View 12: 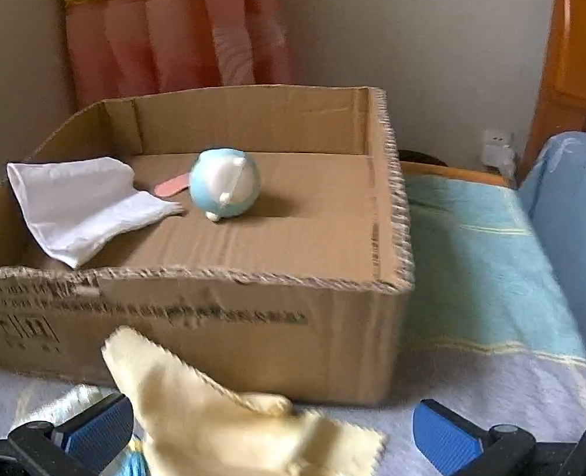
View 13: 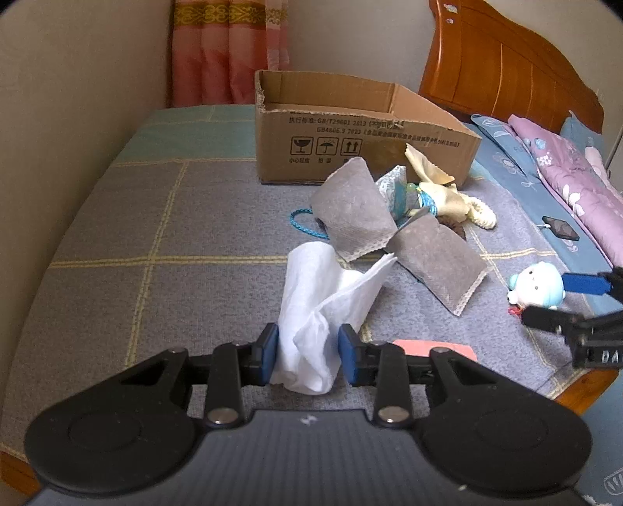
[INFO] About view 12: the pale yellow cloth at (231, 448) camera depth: 15.4 cm.
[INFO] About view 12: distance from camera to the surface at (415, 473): 16.4 cm.
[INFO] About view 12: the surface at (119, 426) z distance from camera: 10.9 cm.
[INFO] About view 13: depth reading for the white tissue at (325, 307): 15.2 cm.
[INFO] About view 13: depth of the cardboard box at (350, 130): 25.0 cm.
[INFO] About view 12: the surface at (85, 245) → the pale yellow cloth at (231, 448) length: 15.8 cm.
